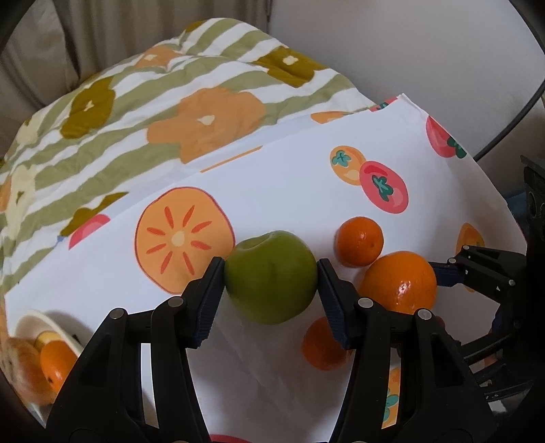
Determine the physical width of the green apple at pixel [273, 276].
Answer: approximately 4.8cm
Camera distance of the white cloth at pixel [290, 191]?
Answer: approximately 17.9cm
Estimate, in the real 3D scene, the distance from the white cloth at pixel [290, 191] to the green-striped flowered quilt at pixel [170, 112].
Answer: approximately 44.7cm
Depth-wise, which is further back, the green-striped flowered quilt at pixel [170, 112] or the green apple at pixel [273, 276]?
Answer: the green-striped flowered quilt
